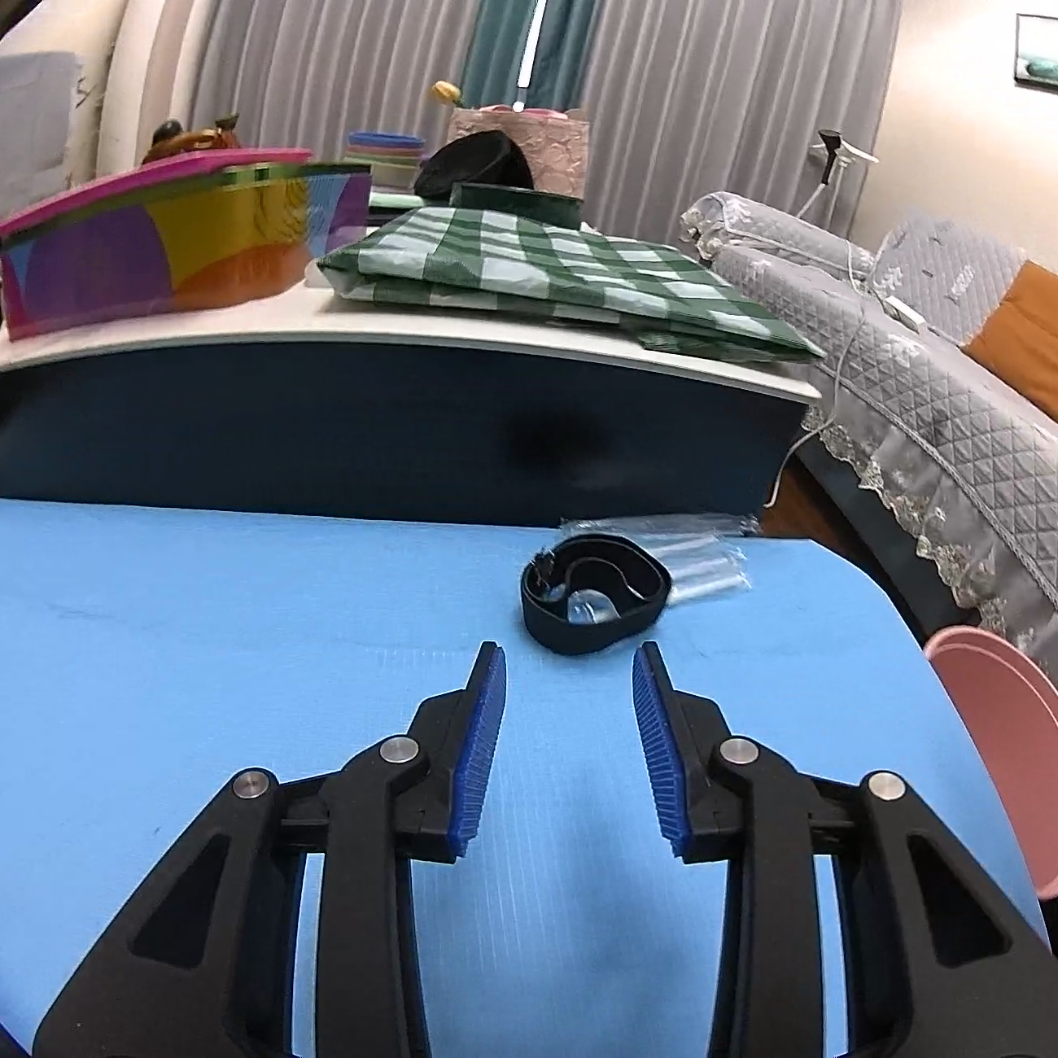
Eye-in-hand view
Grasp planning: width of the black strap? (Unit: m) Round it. 0.06 meters
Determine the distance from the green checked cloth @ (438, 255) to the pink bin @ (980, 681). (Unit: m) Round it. 0.53 meters
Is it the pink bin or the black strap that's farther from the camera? the pink bin
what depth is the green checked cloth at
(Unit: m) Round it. 0.20 meters
